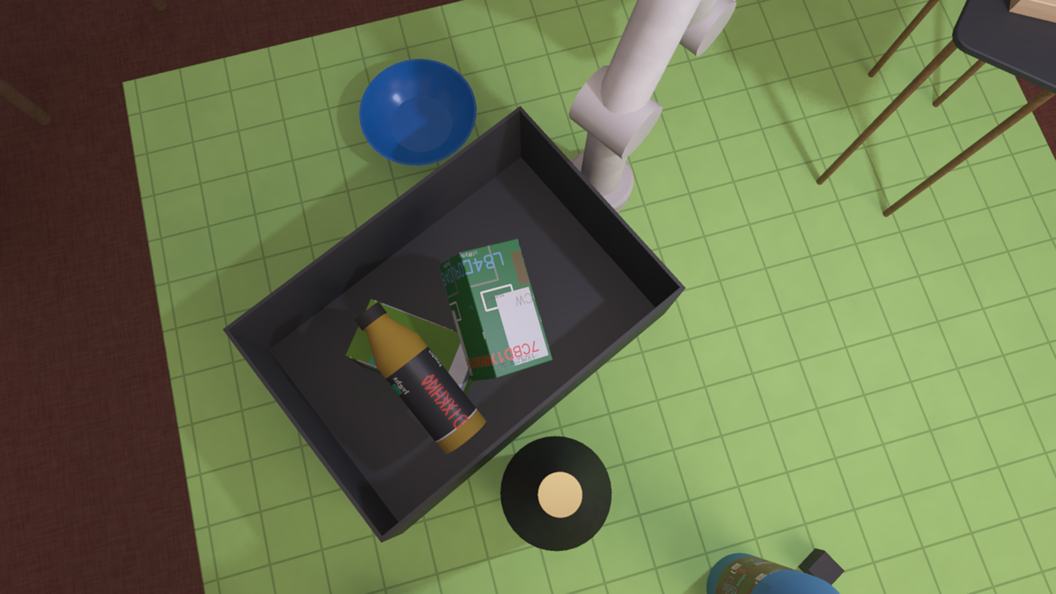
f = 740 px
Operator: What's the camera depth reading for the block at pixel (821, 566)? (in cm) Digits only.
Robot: 76.2
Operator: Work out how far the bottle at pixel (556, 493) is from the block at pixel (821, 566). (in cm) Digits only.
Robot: 40.8
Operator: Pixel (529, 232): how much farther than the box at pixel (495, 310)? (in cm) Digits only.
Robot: 17.2
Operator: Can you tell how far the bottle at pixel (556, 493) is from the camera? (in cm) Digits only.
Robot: 50.6
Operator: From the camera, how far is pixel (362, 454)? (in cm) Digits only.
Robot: 81.4
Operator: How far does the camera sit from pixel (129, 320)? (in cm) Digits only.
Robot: 159.2
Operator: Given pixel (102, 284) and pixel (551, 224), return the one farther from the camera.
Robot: pixel (102, 284)
